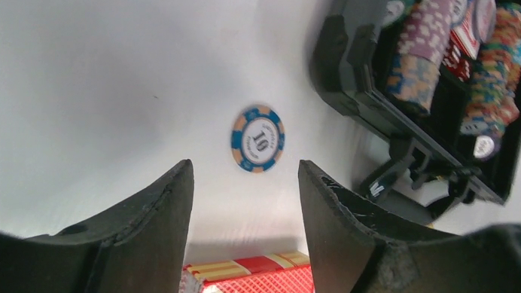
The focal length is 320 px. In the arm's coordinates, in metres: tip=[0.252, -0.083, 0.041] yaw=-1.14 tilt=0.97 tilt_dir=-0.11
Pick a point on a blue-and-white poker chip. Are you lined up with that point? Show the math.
Blue-and-white poker chip: at (257, 141)
Going straight down, the gripper lands at: (206, 155)
Offset right in the picture ~ 0.034 m
Offset up in the picture ~ 0.005 m
Picture right, in the arm's axes = (cos(yaw), sin(yaw)) = (cos(-1.14), sin(-1.14)) = (0.418, -0.909)
Picture up, in the arm's axes = (-sin(yaw), cos(yaw)) = (0.909, 0.418)
Move = offset right * picture right + offset up * picture up = 0.034 * (0.418, -0.909) + 0.005 * (0.909, 0.418) = (0.019, -0.029) m
New position = tip + move = (0.252, -0.083) + (0.019, -0.029) = (0.271, -0.112) m
Distance to move = sqrt(0.019**2 + (-0.029)**2) = 0.035 m
Lined up (within 0.02 m)? 0.035 >= 0.02, so no
